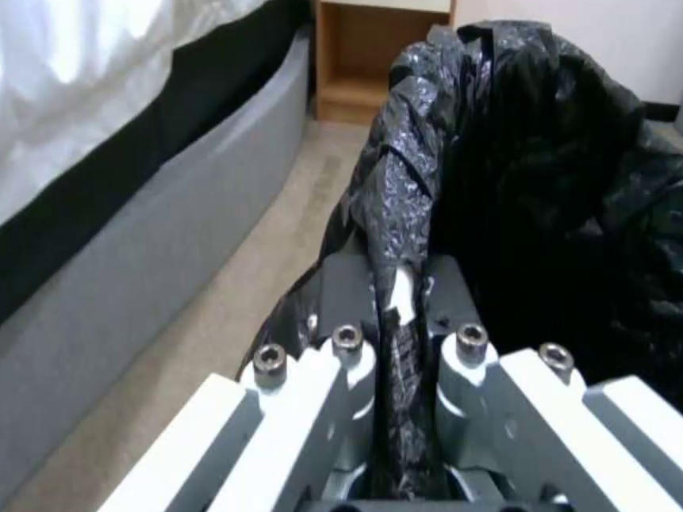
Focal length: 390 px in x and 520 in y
For point (410, 114) and point (469, 471), how much farther from the camera is the first?
A. 0.045 m
B. 0.080 m
A

For point (479, 54) and point (267, 387), how much farther from the camera is the first?
A. 0.071 m
B. 0.119 m
A

For point (3, 229) and point (518, 395), how much farther from the camera is the first?
A. 0.304 m
B. 0.072 m
C. 0.148 m
A

Give the depth of point (47, 126) relative to the camera.
A. 0.210 m
B. 0.352 m
B

How far do you reckon point (267, 387) is from point (518, 395)?
A. 0.104 m
B. 0.051 m
B

In the actual world, point (410, 114) is how far from point (3, 229)?
A. 0.219 m
B. 0.425 m
C. 0.112 m
D. 0.058 m
B

What is the true 3D distance from point (469, 471) to point (47, 126)?
A. 0.249 m
B. 0.415 m
B

